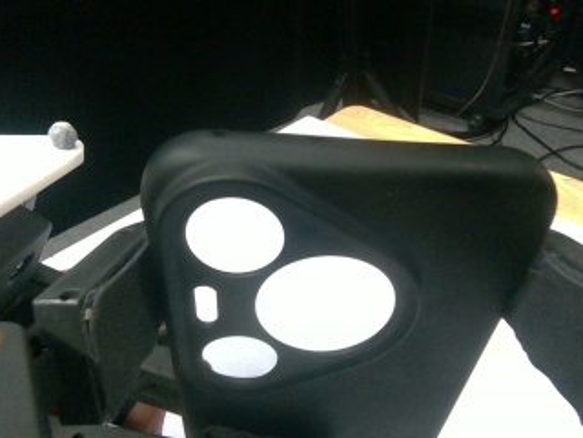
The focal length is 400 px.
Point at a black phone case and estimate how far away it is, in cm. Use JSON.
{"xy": [343, 292], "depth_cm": 7.9}
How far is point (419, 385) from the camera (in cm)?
9.4
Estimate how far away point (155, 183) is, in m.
0.070
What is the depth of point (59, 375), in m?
0.067
